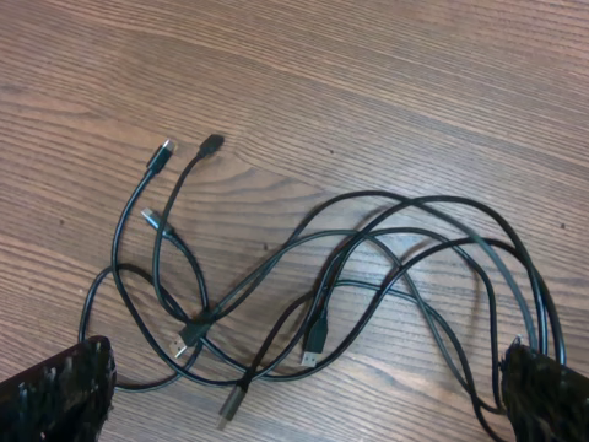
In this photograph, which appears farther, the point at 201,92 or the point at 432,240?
the point at 201,92

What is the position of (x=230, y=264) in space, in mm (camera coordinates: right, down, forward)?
(-53, 36, 337)

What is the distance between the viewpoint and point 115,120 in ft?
1.161

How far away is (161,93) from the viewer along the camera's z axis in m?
0.354

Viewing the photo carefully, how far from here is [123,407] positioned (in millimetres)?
330

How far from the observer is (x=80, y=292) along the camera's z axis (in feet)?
1.118

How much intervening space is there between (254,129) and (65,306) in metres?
0.216

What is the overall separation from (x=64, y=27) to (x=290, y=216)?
0.868 ft

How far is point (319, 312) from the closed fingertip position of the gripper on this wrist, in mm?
237

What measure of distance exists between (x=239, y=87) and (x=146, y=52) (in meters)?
0.090

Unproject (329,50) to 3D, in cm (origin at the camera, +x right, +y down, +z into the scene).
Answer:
(3.1, -15.0, 35.1)

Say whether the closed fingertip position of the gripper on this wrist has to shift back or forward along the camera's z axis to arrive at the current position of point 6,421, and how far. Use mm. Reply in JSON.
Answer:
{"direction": "back", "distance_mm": 31}

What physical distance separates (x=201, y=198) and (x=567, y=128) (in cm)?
32.3

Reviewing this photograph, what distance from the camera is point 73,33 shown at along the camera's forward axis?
36.4cm

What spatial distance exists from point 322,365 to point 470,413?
127 millimetres

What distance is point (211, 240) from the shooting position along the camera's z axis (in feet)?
1.114

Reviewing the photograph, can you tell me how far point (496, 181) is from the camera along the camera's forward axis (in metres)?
0.332

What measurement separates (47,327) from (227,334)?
0.150 metres

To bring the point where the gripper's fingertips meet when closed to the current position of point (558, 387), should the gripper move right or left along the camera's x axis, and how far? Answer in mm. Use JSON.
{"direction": "right", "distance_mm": 47}

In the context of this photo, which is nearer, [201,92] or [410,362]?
[410,362]

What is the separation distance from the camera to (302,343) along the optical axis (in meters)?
0.328

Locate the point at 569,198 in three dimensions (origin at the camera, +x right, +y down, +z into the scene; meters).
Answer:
(0.237, -0.020, 0.328)

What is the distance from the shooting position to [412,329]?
0.324 m

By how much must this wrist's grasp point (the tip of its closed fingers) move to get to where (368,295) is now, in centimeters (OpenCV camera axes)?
(5.8, 2.8, 23.3)
